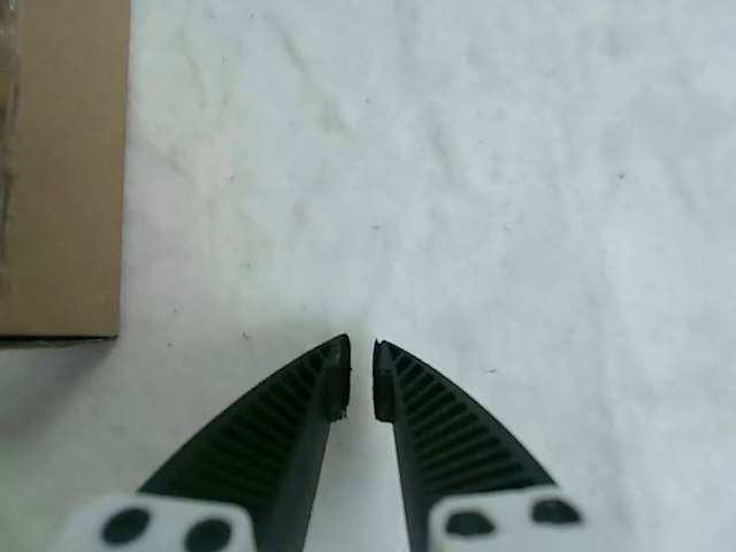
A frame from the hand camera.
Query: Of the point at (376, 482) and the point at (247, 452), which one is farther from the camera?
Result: the point at (376, 482)
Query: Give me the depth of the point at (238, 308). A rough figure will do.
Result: 18 centimeters
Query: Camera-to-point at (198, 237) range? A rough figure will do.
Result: 18 centimeters
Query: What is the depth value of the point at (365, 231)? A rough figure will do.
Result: 19 centimeters
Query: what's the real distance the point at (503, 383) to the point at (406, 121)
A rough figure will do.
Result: 10 centimeters
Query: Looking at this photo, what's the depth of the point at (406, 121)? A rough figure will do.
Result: 19 centimeters
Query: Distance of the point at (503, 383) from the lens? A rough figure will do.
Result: 18 centimeters
